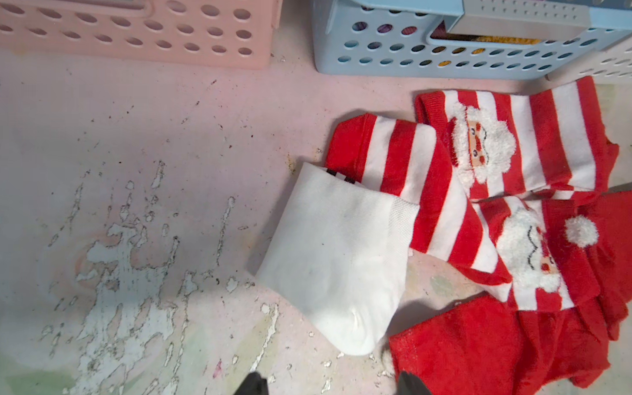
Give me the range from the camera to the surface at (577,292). roughly 20.2 cm
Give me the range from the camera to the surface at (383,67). roughly 20.1 cm
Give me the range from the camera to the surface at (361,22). roughly 16.0 cm
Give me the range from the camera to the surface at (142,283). roughly 17.6 cm
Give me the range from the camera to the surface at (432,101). roughly 21.5 cm
